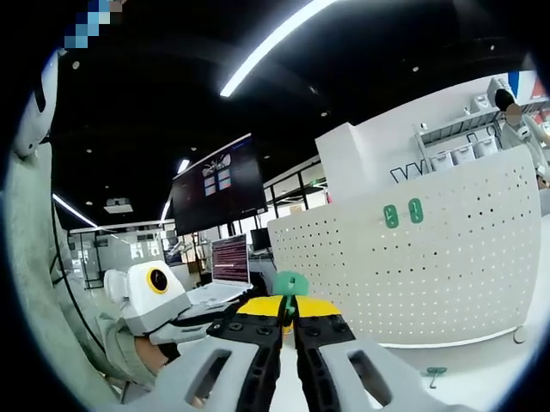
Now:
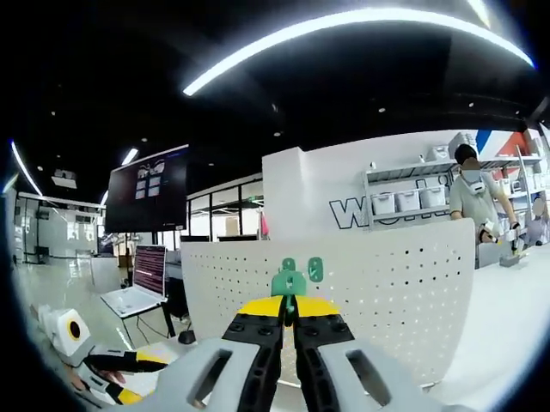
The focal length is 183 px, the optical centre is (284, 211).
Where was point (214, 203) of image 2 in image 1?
[276, 195]
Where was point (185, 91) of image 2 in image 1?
[222, 94]
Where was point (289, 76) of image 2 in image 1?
[317, 56]
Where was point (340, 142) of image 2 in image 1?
[386, 109]
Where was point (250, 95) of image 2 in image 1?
[286, 83]
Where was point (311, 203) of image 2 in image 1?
[373, 176]
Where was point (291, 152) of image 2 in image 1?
[342, 128]
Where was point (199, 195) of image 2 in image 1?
hidden
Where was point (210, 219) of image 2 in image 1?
[276, 210]
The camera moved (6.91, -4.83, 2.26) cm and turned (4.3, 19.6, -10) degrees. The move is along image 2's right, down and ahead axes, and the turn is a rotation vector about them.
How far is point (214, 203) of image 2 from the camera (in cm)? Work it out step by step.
Same point in image 1: (276, 195)
Lens distortion: small
Without the rotation = (276, 195) rotated by (-4.3, -19.6, 10) degrees = (212, 201)
Disparity in x = 212 - 214 = -2 px, too small to triangulate
Estimated depth ≈ 467.6 cm
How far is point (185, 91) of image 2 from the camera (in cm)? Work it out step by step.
Same point in image 1: (222, 94)
Lens distortion: too large to triangulate
Estimated depth ≈ 130.6 cm
